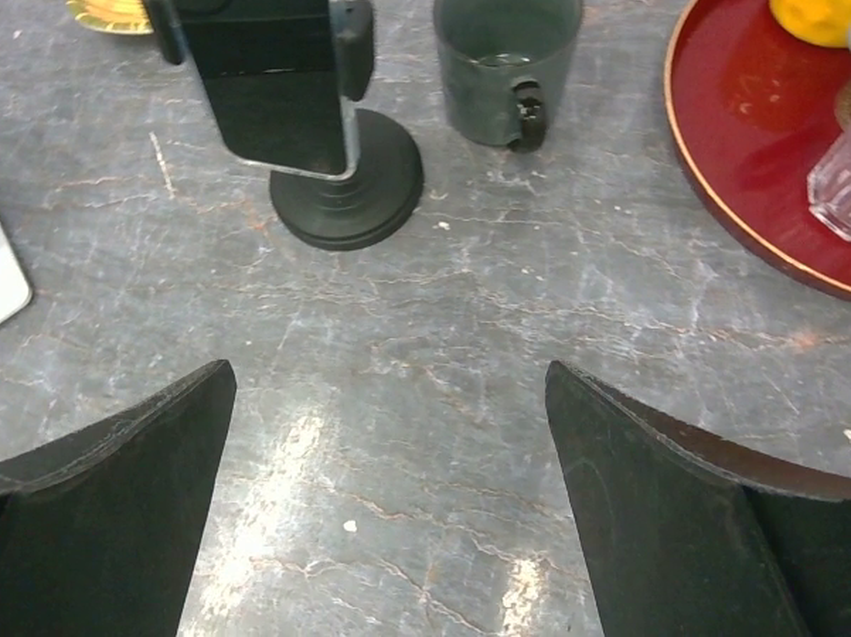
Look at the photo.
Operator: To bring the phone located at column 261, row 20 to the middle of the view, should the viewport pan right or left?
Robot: left
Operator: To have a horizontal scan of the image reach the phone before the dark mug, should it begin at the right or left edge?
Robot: left
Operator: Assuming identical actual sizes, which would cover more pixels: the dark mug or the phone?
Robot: the phone
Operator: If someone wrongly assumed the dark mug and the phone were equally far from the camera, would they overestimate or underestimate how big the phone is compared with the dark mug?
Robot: overestimate
